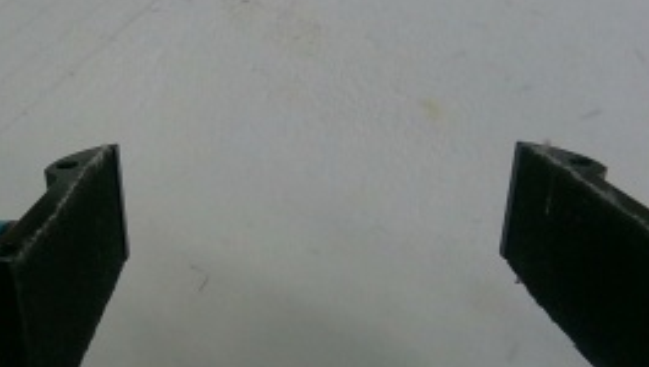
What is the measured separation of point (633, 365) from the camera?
0.078 m

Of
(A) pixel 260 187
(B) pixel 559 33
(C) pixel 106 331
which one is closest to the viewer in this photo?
(C) pixel 106 331

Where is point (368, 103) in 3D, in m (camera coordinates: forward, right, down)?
(0.190, 0.015, -0.028)

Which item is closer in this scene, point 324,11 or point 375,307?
point 375,307

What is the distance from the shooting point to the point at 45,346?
0.067 meters

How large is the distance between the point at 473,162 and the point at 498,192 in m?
0.012

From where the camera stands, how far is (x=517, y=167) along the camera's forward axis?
3.98 inches

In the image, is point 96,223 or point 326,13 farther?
point 326,13

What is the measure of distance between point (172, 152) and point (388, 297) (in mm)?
82

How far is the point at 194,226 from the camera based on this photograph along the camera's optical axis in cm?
15.7

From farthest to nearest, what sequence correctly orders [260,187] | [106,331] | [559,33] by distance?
1. [559,33]
2. [260,187]
3. [106,331]

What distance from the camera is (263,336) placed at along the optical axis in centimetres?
13.9

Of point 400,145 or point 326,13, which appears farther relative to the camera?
point 326,13

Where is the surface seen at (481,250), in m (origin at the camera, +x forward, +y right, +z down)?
(0.158, 0.044, 0.019)

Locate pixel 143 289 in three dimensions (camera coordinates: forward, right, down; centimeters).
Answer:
(14.3, -5.0, 2.9)

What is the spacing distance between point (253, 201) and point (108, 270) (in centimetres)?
7.5

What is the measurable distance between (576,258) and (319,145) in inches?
4.00

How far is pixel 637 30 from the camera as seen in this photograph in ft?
0.731

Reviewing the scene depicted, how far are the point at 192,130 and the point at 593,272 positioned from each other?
5.14 inches

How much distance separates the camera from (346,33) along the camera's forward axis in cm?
21.3

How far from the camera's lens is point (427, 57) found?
0.206 metres

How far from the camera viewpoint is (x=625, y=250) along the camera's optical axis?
0.078 metres

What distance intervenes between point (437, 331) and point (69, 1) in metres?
0.199
